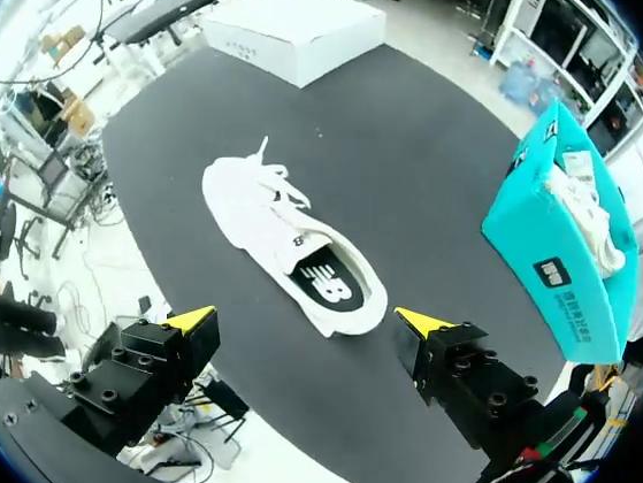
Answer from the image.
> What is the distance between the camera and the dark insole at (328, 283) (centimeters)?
30 cm
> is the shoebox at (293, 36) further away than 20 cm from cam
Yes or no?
yes
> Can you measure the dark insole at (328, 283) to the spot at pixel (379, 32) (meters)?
0.56 m
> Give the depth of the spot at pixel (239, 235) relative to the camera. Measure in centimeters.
32 cm
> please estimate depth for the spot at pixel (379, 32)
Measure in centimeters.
40 cm
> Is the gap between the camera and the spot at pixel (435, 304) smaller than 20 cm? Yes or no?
no
